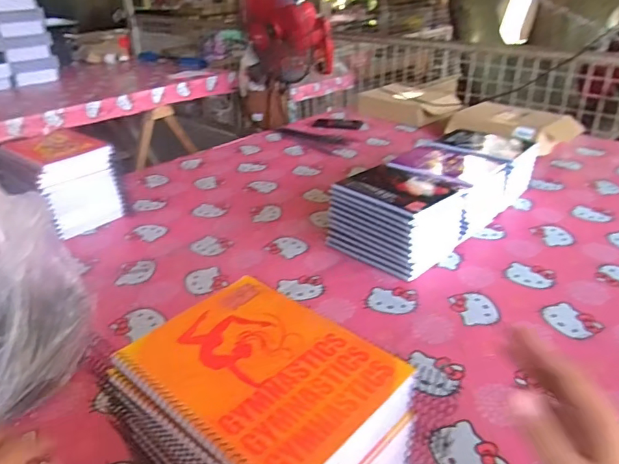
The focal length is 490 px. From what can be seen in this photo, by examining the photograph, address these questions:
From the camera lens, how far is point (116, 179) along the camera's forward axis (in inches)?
43.59

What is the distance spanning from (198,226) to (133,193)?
0.855 feet

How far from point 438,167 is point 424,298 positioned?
0.357 metres

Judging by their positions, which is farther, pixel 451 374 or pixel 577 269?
pixel 577 269

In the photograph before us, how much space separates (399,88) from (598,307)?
1.336 metres

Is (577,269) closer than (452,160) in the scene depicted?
Yes

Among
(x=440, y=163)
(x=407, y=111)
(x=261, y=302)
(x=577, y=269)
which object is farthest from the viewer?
(x=407, y=111)

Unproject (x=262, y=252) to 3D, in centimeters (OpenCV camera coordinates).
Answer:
(-9.4, 4.0, 98.1)

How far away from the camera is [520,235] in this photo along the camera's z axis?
1018 mm

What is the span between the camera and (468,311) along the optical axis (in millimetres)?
793

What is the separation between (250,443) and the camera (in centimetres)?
32.7

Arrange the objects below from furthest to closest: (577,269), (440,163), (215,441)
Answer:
(440,163) → (577,269) → (215,441)

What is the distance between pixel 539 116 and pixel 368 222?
88.2cm

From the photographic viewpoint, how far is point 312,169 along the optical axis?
1363 mm

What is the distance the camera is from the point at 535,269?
0.891 meters

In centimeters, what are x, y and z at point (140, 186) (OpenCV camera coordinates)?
(-44.8, -12.0, 129.6)

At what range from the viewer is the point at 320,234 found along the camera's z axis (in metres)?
1.042

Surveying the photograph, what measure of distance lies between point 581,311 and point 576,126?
880 millimetres

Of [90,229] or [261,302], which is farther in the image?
[90,229]

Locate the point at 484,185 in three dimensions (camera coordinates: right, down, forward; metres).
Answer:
(0.361, -0.097, 1.012)

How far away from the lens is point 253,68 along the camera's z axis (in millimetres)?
2568

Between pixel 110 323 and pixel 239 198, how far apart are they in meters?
0.507

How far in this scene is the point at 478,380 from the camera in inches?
25.90
